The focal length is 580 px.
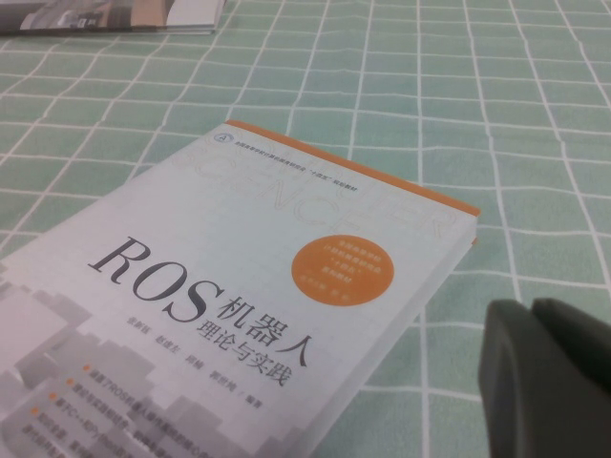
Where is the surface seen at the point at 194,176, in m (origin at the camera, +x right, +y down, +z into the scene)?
(-0.062, -0.036, 0.345)

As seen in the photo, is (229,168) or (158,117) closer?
(229,168)

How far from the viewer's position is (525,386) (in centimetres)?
8.4

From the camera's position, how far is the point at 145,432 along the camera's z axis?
0.719 feet

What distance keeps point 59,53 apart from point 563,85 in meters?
0.42

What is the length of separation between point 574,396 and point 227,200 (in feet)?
0.86

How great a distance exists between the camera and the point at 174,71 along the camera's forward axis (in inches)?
19.19

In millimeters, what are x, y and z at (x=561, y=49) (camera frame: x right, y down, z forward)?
(228, -161, 502)

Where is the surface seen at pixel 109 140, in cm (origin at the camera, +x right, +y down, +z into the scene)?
(-13.2, -6.7, 40.7)

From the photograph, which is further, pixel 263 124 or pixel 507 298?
pixel 263 124

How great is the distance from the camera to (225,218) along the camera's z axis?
0.32m

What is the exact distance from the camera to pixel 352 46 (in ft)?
1.70

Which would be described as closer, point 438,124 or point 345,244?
point 345,244

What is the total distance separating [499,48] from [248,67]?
0.22 meters

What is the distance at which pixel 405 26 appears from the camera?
21.57 inches

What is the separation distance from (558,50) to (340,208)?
12.08 inches

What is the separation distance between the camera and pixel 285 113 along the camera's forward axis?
43.0 cm

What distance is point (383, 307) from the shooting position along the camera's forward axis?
0.27 metres

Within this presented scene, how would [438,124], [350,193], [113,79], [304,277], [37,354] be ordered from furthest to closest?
[113,79], [438,124], [350,193], [304,277], [37,354]

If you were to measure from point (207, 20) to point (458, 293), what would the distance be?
381mm

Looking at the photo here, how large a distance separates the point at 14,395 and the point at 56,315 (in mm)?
42

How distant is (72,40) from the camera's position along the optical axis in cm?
53.8

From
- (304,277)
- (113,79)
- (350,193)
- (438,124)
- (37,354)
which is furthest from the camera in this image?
(113,79)
